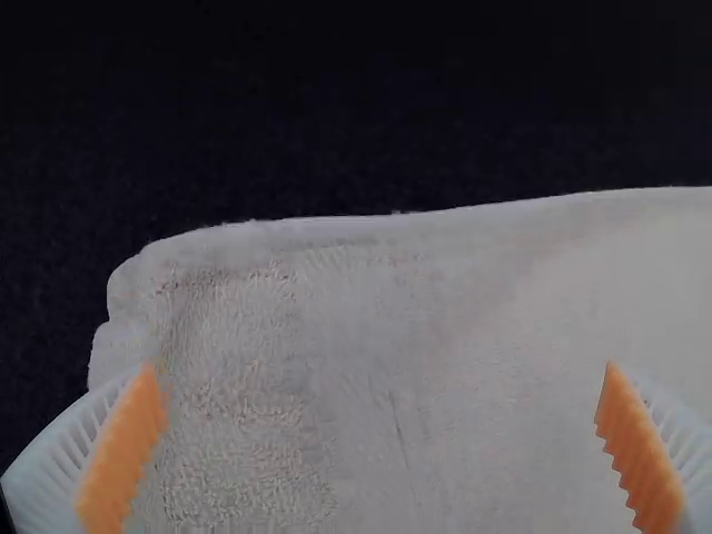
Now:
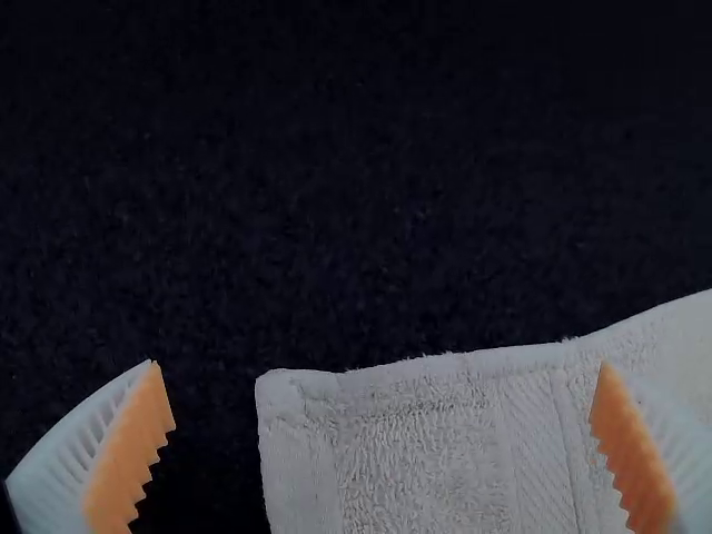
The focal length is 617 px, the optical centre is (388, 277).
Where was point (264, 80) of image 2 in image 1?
[110, 23]
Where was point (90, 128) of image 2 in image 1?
out of view
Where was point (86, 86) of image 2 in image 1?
out of view
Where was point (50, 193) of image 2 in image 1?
out of view
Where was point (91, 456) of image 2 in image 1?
on the gripper
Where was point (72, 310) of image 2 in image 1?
out of view
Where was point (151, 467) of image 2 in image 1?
out of view
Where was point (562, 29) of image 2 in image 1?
out of view
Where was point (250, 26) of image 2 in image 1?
out of view
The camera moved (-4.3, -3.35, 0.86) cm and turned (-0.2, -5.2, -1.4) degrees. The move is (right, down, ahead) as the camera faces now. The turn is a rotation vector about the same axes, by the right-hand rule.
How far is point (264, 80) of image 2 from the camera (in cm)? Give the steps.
In image 1: (110, 23)
Lens distortion: too large to triangulate
Depth by eye ≈ 18.4 cm
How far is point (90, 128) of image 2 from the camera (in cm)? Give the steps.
In image 1: out of view, so can't triangulate
Depth by eye ≈ 16.1 cm
